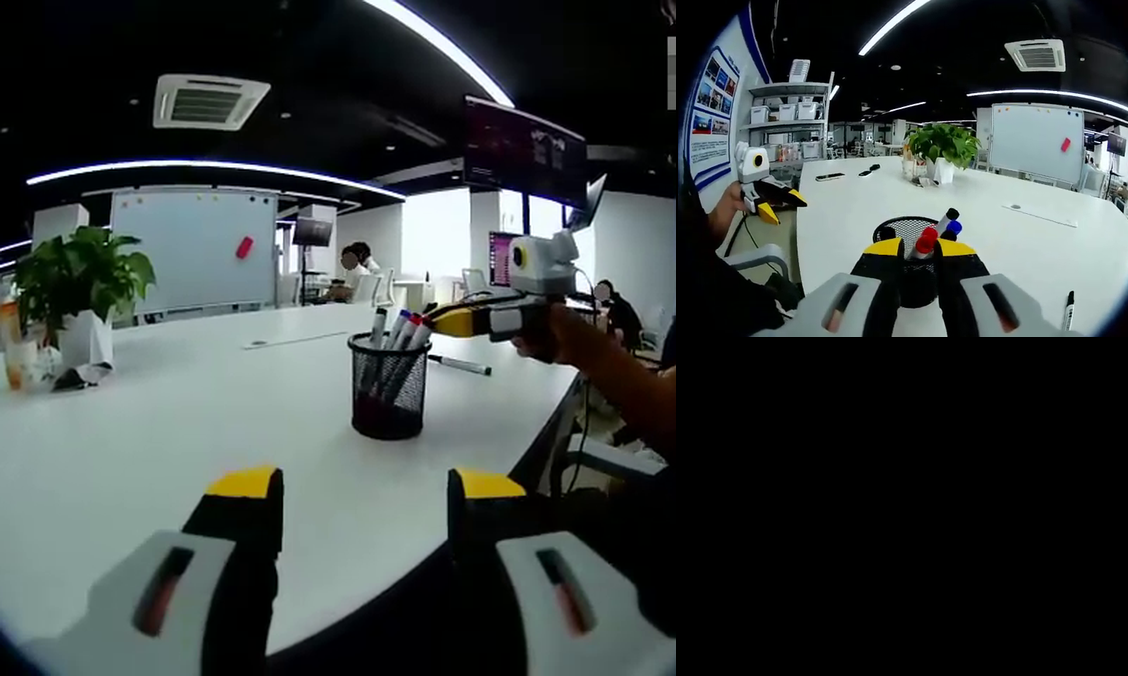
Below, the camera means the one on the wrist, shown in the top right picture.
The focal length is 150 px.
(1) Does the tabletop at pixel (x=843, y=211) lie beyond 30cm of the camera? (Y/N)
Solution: Y
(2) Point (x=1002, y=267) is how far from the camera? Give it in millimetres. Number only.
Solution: 182
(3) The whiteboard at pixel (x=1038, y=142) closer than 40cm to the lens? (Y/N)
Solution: N
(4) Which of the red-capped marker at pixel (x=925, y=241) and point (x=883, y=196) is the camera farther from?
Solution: point (x=883, y=196)
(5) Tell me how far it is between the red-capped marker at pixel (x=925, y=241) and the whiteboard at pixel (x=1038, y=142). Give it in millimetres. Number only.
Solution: 1327
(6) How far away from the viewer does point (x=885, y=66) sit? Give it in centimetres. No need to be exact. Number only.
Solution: 296
